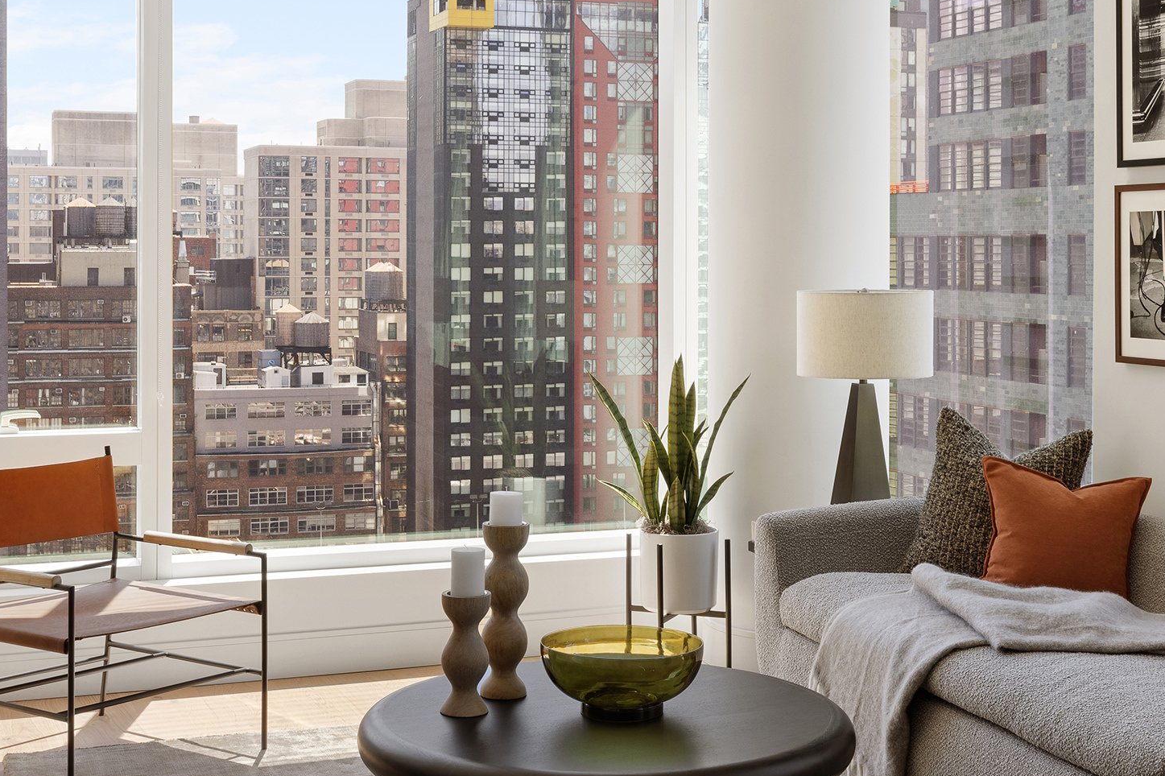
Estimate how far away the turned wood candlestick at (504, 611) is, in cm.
330.3
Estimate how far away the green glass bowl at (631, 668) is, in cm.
316.8
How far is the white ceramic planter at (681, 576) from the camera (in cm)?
487.9
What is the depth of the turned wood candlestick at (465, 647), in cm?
321.9
